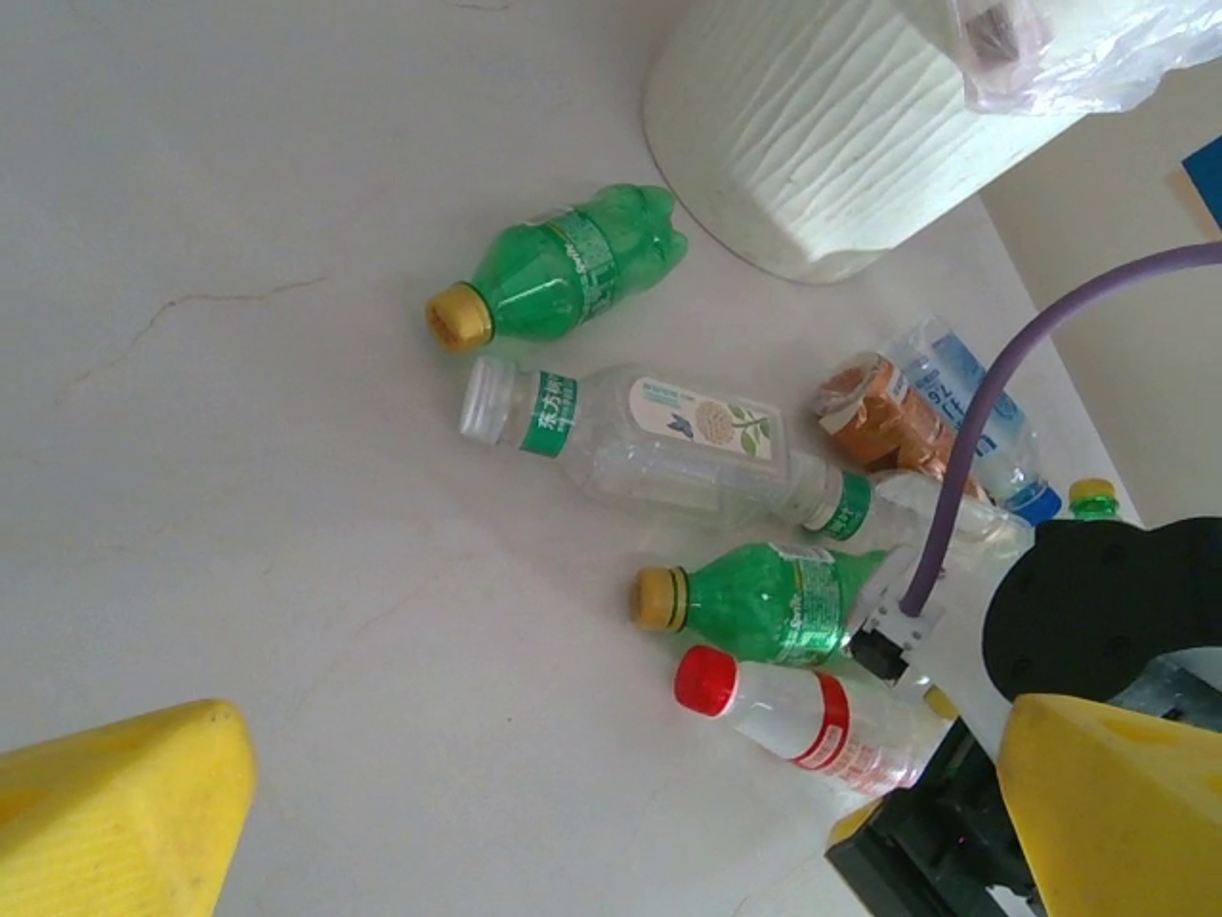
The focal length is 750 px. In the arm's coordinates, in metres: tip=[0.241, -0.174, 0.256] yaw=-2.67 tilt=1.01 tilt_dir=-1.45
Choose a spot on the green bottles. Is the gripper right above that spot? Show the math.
Green bottles: pixel (764, 597)
Where the gripper would land: (322, 806)
Offset right in the image: about 0.179 m
Offset up in the image: about 0.091 m
Image right, in the arm's axes = (cos(yaw), sin(yaw)) = (cos(-2.67), sin(-2.67)) = (-0.891, -0.454)
Image up, in the arm's axes = (-sin(yaw), cos(yaw)) = (0.454, -0.891)
Move = offset right * image right + offset up * image up = 0.179 * (-0.891, -0.454) + 0.091 * (0.454, -0.891) = (-0.118, -0.162) m
New position = tip + move = (0.241, -0.174) + (-0.118, -0.162) = (0.123, -0.336) m
Distance to move = sqrt((-0.118)^2 + (-0.162)^2) = 0.200 m
Lined up (within 0.02 m)? 0.200 >= 0.02, so no
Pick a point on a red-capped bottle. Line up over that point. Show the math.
Red-capped bottle: pixel (802, 711)
Where the gripper would land: (322, 806)
Offset right in the image: about 0.203 m
Offset up in the image: about 0.041 m
Image right, in the arm's axes = (cos(yaw), sin(yaw)) = (cos(-2.67), sin(-2.67)) = (-0.891, -0.454)
Image up, in the arm's axes = (-sin(yaw), cos(yaw)) = (0.454, -0.891)
Move = offset right * image right + offset up * image up = 0.203 * (-0.891, -0.454) + 0.041 * (0.454, -0.891) = (-0.162, -0.129) m
New position = tip + move = (0.241, -0.174) + (-0.162, -0.129) = (0.079, -0.303) m
Distance to move = sqrt((-0.162)^2 + (-0.129)^2) = 0.207 m
Already lined up (within 0.02 m)? 0.207 >= 0.02, so no
